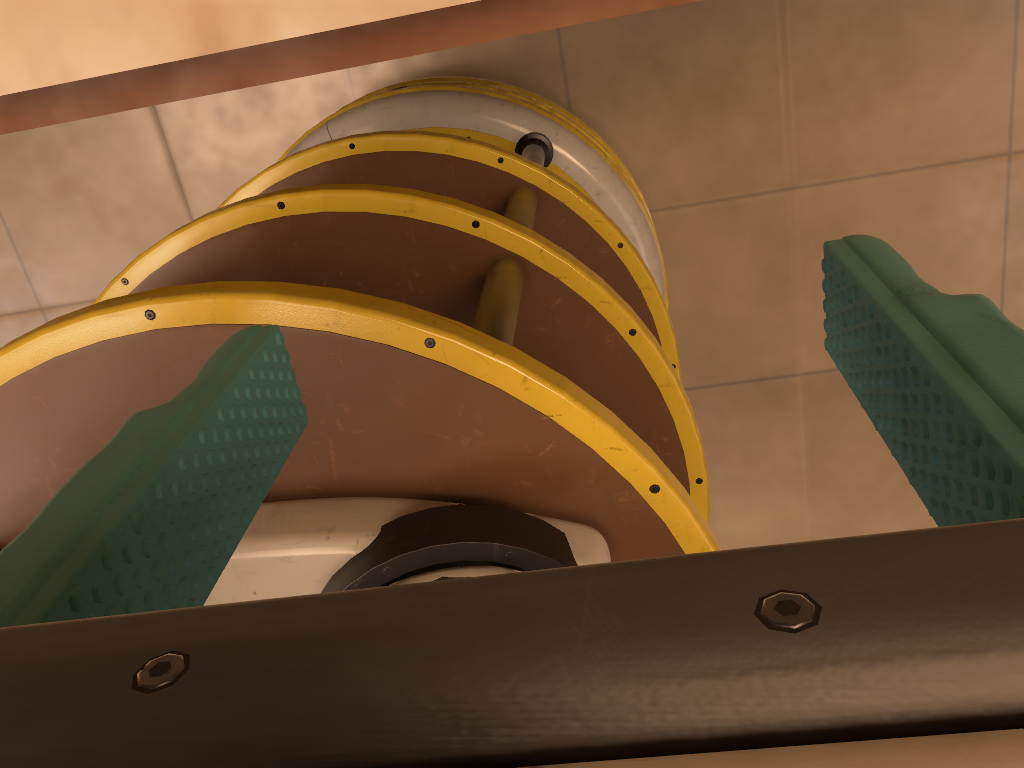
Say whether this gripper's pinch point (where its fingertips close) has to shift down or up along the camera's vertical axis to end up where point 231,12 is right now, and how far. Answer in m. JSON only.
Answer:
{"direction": "up", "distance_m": 0.153}

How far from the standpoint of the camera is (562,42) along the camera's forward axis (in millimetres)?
1229

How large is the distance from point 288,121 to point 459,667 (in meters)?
1.338

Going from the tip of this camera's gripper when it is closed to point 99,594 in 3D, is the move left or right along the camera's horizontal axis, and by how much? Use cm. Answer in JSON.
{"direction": "left", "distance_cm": 6.1}

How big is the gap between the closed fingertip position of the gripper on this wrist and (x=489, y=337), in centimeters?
28.9

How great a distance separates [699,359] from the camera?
142.0 cm

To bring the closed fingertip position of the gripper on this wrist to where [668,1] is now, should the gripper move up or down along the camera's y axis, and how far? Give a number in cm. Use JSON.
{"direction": "up", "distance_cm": 17.2}

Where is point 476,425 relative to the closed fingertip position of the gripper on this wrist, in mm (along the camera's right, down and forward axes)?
(-27, 32, 290)

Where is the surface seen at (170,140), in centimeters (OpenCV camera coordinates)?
(-50.8, -36.2, 132.6)

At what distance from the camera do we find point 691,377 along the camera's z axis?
4.707 feet

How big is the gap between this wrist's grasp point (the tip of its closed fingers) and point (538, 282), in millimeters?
494

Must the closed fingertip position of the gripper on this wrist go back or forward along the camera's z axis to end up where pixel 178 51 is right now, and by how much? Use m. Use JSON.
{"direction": "forward", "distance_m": 0.214}

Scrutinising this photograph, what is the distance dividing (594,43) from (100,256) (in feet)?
2.732

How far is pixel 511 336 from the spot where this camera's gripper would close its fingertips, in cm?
37.1

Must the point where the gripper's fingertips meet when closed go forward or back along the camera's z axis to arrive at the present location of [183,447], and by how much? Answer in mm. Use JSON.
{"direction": "back", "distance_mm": 43}

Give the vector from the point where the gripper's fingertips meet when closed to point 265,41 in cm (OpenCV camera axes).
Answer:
(-11.7, -14.2, 21.0)

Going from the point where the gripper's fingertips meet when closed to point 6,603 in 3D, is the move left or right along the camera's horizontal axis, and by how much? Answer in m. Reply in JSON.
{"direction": "left", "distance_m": 0.068}

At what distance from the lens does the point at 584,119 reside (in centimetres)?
127.2

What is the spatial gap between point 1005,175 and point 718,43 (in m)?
0.454

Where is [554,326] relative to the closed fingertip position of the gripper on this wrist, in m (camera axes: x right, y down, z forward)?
(0.025, -0.035, 0.504)
